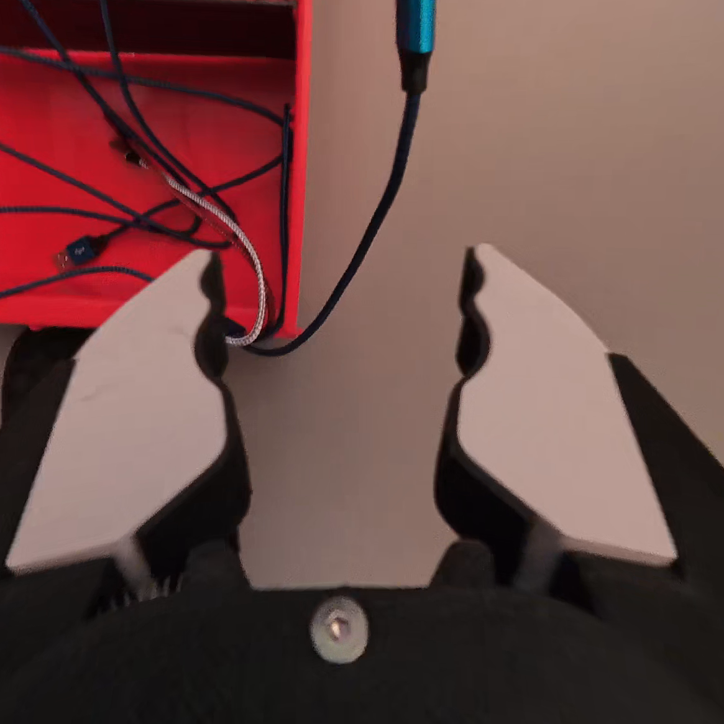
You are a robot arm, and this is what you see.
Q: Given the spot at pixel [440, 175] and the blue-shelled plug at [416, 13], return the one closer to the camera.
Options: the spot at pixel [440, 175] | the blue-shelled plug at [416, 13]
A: the blue-shelled plug at [416, 13]
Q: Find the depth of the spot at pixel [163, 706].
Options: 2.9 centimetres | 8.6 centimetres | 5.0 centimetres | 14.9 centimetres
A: 5.0 centimetres
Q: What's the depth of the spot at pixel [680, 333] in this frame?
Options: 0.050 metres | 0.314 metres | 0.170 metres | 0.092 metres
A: 0.314 metres
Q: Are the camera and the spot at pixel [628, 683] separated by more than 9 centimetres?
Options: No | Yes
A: No
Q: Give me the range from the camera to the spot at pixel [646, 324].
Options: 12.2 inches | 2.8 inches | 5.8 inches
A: 12.2 inches
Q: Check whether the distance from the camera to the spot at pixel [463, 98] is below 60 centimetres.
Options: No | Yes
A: Yes
